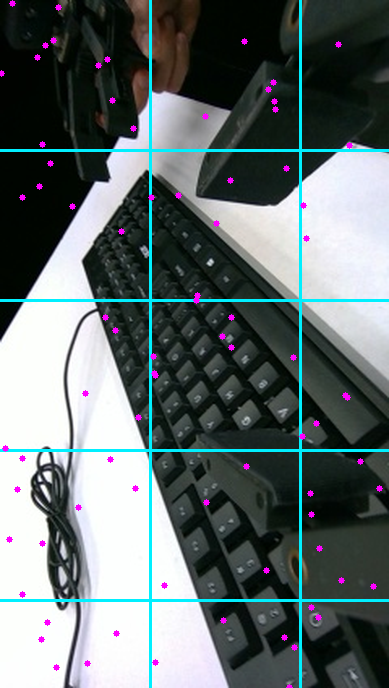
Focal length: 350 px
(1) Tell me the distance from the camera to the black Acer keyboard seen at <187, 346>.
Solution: Approx. 23.3 centimetres.
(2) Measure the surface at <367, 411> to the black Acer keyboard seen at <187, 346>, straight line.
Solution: Approx. 12.1 centimetres.
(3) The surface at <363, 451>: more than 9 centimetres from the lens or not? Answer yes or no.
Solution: Yes.
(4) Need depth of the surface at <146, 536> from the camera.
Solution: Approx. 23.0 centimetres.
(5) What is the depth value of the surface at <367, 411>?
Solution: Approx. 14.3 centimetres.
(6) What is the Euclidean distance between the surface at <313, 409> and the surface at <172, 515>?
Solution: Approx. 9.8 centimetres.
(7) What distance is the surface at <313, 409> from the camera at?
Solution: Approx. 16.1 centimetres.
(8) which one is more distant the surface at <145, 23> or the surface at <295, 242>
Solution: The surface at <145, 23>.
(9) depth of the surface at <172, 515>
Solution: Approx. 19.4 centimetres.
